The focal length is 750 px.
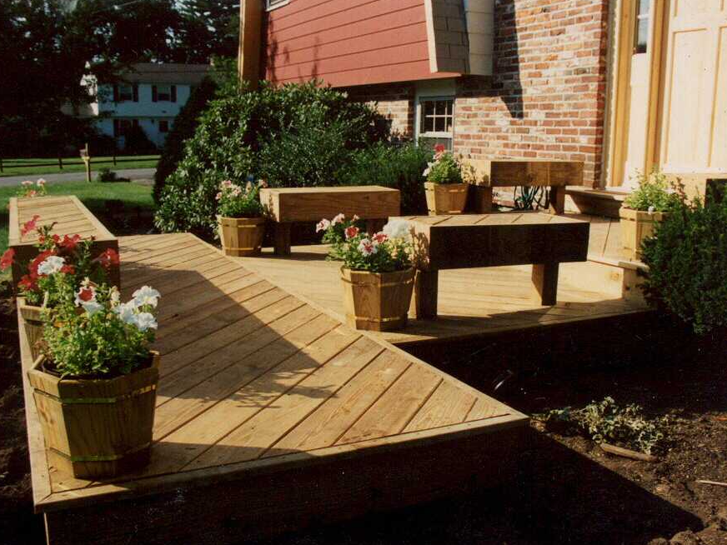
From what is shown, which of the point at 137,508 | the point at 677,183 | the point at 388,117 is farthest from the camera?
the point at 388,117

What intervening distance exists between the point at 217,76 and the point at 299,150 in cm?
640

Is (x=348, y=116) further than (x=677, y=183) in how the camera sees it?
Yes

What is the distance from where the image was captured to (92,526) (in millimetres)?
2588

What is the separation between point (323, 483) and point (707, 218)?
287 centimetres

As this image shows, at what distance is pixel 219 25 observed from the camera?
60.0m

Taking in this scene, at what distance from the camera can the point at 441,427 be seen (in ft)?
10.4

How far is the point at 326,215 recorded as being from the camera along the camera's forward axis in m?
6.71

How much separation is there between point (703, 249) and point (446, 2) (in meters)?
5.27

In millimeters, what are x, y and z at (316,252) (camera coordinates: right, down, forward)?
(-480, -208, 7595)

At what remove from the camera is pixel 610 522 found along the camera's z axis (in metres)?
3.07

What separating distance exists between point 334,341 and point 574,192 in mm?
4079

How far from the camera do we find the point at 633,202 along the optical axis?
542cm

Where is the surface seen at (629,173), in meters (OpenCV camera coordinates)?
(2.59, -0.96, 7.31)

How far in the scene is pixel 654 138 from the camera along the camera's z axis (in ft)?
23.0

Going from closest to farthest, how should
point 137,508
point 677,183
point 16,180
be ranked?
point 137,508, point 677,183, point 16,180

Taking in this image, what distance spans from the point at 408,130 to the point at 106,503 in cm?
859

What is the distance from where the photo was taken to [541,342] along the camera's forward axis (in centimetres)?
475

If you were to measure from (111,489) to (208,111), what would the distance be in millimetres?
8505

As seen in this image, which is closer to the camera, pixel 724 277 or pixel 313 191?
pixel 724 277

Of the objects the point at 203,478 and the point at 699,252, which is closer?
the point at 203,478

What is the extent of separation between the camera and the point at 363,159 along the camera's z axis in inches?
347

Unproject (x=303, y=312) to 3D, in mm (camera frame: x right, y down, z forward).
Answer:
(-404, 274, 5054)
